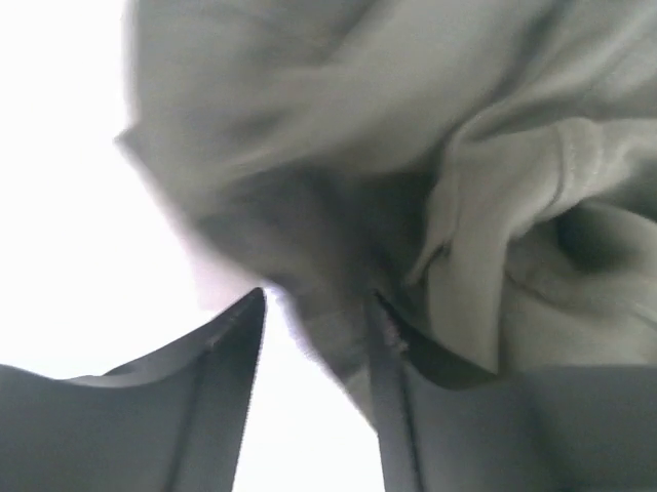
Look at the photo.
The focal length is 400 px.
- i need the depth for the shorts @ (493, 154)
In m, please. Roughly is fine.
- Approximately 0.13 m
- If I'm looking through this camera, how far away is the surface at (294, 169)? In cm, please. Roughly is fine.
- Approximately 13 cm
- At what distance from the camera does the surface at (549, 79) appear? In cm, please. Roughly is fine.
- Approximately 12 cm
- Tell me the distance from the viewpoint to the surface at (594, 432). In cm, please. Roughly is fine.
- Approximately 3 cm
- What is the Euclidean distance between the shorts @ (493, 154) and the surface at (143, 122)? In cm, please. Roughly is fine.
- Approximately 10 cm
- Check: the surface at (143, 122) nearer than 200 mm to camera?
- Yes
